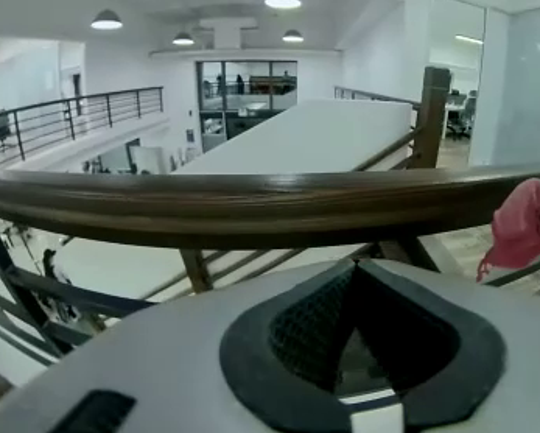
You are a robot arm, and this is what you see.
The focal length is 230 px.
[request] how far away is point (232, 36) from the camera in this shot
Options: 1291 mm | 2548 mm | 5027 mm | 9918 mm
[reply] 5027 mm
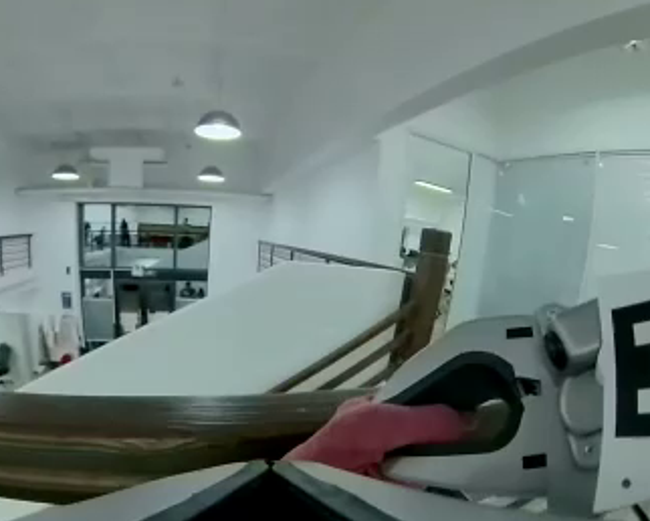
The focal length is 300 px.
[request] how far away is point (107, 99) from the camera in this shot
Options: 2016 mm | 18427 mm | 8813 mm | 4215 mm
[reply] 4215 mm
